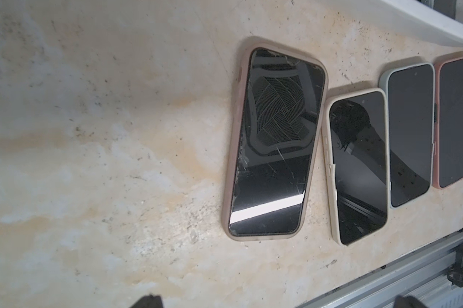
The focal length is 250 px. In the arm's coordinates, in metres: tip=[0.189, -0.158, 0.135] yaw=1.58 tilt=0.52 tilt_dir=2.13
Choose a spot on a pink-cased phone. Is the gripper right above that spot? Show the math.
Pink-cased phone: at (253, 42)
Spot straight below the gripper: (203, 198)
Offset right in the image ≈ 0.044 m
Offset up in the image ≈ 0.115 m
Image right, in the arm's axes = (cos(yaw), sin(yaw)) = (cos(1.58), sin(1.58)) = (-0.009, 1.000)
Image up, in the arm's axes = (-sin(yaw), cos(yaw)) = (-1.000, -0.009)
Move = offset right × image right + offset up × image up = 0.044 × (-0.009, 1.000) + 0.115 × (-1.000, -0.009) = (-0.115, 0.043) m
Target = tip + move = (0.189, -0.158) + (-0.115, 0.043) = (0.074, -0.115) m
Distance to move = √((-0.115)² + 0.043²) = 0.123 m
Lined up (within 0.02 m)? 0.123 ≥ 0.02, so no
